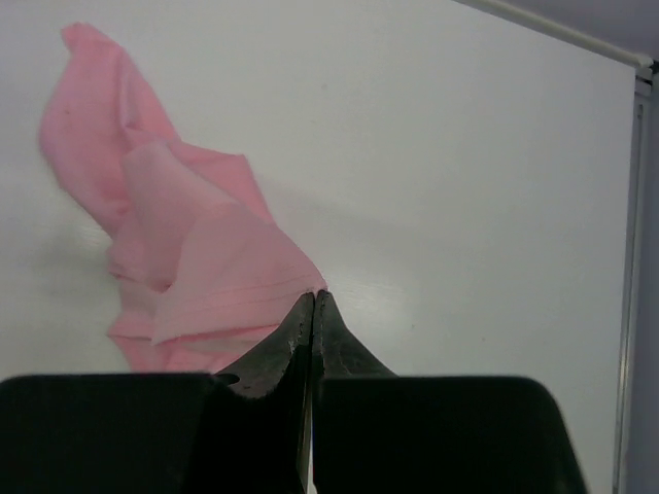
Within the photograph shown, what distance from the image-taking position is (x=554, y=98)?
0.578 meters

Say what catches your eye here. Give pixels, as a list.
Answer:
- pink shirt [205,269]

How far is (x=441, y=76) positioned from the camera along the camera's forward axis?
0.545 m

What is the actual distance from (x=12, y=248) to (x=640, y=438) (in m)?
0.770

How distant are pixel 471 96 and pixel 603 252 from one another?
278mm

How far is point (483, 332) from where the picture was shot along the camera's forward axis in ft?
1.604

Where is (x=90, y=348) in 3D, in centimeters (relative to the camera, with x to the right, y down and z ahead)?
(-24.2, 9.9, 40.5)

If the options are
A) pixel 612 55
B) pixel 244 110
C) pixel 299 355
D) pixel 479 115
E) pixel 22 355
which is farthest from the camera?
pixel 612 55

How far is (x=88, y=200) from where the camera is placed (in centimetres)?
42.9

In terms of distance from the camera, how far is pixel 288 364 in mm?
84

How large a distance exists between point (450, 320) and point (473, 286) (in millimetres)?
52

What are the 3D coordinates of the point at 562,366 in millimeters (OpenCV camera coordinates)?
(288, 146, 502)

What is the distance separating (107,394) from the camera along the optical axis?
33 millimetres

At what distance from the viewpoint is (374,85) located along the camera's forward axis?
522 mm

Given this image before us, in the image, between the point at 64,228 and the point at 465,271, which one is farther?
the point at 465,271

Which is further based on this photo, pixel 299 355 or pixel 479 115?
pixel 479 115

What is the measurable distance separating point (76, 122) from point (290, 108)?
238mm

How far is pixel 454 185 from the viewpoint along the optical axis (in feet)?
1.699
